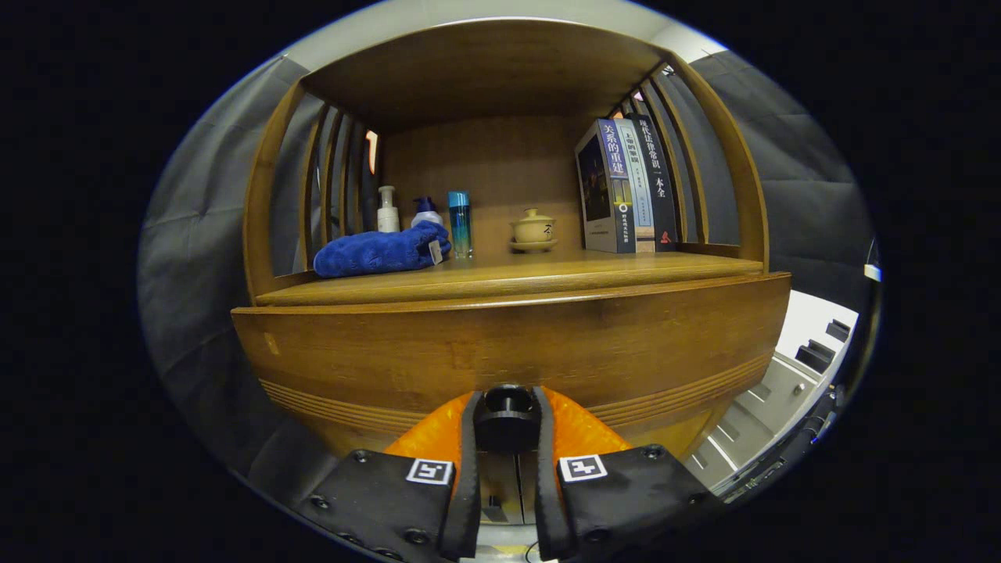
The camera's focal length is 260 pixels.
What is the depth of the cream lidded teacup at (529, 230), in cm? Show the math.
Actual size ≈ 8.2 cm
Endpoints: (512, 231), (553, 229)
Size in the image = √((553 − 512)² + (231 − 229)²) = 41 px
Depth = focal length × actual size ÷ size in the image = 260 × 8.2 ÷ 41 = 52.0 cm
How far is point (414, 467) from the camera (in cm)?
6.1
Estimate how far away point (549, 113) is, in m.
0.488
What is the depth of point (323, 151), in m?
0.301
